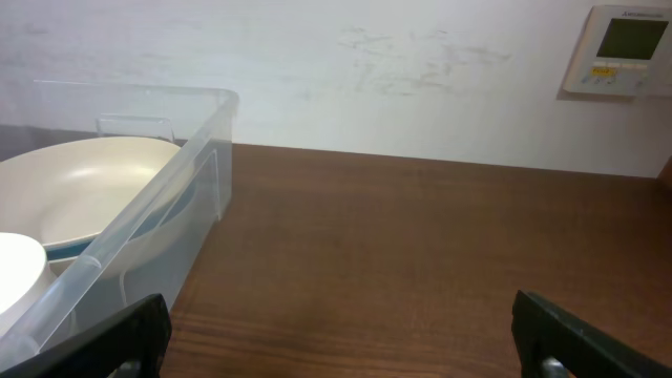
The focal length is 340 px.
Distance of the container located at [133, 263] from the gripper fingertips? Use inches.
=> From the end effector fingertips to the container located at [133, 263] it is 6.9 in.
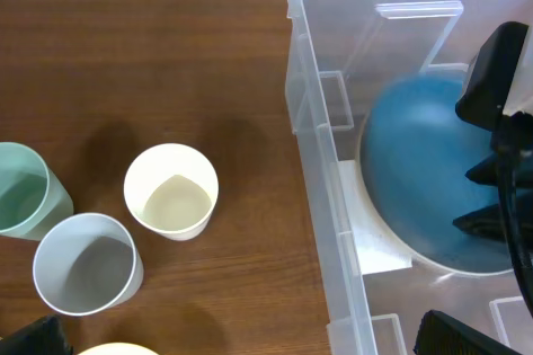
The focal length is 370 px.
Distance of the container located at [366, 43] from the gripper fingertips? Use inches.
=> From the end effector fingertips to the container located at [366, 43] it is 14.9 in.
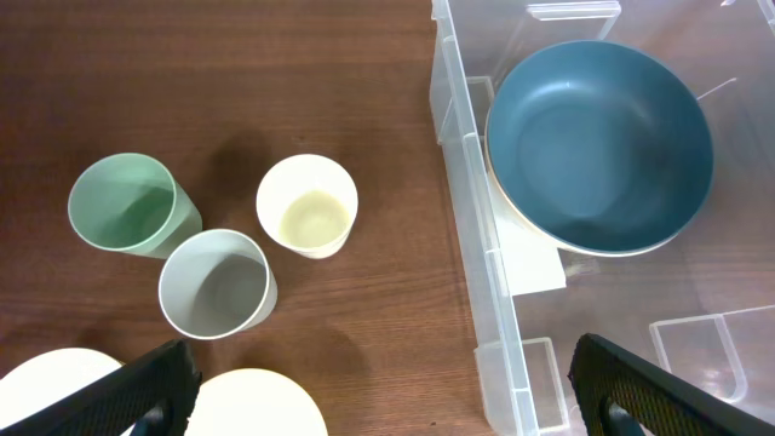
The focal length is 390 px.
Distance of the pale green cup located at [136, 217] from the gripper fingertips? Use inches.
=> From the end effector fingertips to the pale green cup located at [136, 217] it is 13.6 in.
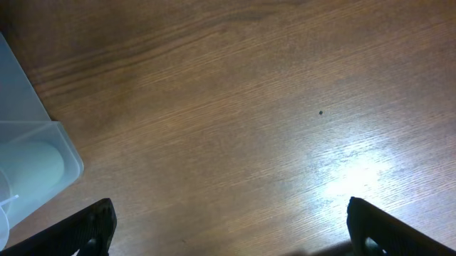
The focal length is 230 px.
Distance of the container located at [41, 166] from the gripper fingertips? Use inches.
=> From the end effector fingertips to the container located at [41, 166] it is 10.7 in.
